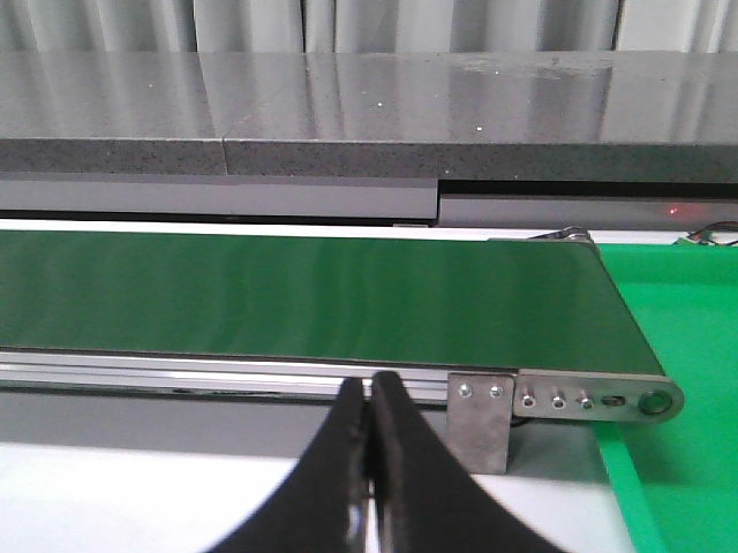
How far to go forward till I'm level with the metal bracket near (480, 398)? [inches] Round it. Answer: 6 in
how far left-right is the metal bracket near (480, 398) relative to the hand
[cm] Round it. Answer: Right by 6 cm
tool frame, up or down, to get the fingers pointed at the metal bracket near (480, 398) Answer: Down
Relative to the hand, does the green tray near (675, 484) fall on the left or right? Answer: Right
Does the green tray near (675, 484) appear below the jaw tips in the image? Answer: Yes
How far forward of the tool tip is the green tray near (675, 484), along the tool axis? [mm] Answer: 149 mm
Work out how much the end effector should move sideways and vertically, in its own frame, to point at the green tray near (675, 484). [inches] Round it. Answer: Right by 6 in; down by 6 in
